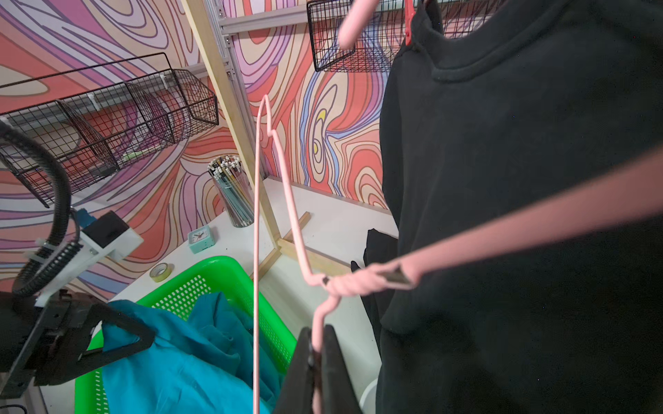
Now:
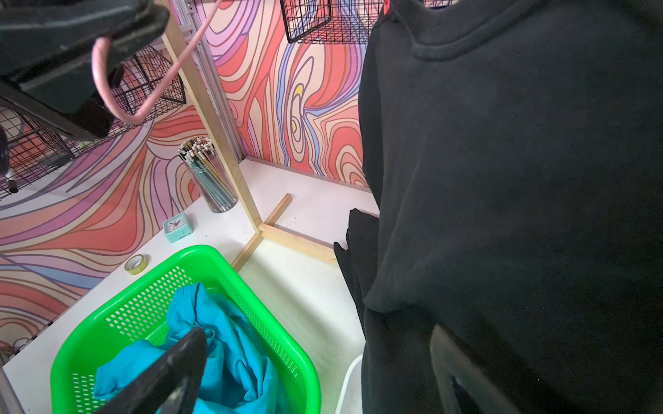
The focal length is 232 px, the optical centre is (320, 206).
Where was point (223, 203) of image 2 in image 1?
[245, 218]
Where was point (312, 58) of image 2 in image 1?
[335, 86]
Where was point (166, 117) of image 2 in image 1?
[199, 137]
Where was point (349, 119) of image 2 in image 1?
[369, 142]
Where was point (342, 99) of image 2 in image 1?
[363, 123]
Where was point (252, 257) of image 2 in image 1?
[269, 272]
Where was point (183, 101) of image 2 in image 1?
[216, 123]
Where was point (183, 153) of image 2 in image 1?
[212, 169]
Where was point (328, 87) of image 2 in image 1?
[350, 112]
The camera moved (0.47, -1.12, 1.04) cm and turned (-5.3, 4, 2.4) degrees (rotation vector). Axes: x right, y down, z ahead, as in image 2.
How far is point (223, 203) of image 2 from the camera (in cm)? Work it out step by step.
Same point in image 1: (245, 218)
Lens distortion: small
Corrected for the turn = (245, 218) rotated by (5.3, -4, -2.4) degrees = (227, 200)
Parallax in x = 227 − 223 = 4 px, too small to triangulate
Depth by eye ≈ 65.7 cm
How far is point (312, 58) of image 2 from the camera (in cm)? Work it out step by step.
Same point in image 1: (335, 86)
Lens distortion: small, but non-square pixels can throw off triangulation
Depth by eye ≈ 55.6 cm
